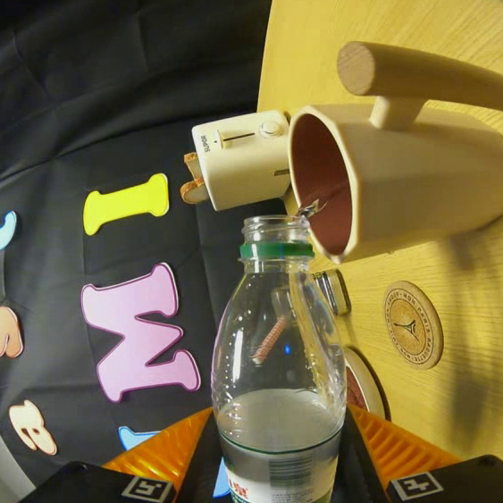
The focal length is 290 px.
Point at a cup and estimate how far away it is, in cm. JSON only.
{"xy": [402, 180], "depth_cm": 9.2}
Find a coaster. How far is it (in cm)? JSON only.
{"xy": [413, 324], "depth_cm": 26.1}
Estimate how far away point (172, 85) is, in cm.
69.1
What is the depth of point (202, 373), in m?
0.667
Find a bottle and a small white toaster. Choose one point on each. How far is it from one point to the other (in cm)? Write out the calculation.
Bottle: at (278, 378), depth ≈ 10.4 cm
Small white toaster: at (241, 158), depth ≈ 39.7 cm
Offset across the image ≈ 27.4 cm
Depth offset = 39.7 − 10.4 = 29.3 cm
Total distance = √(offset across the image² + depth offset²) = √(27.4² + 29.3²) = 40.1 cm
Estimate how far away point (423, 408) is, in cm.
27.1
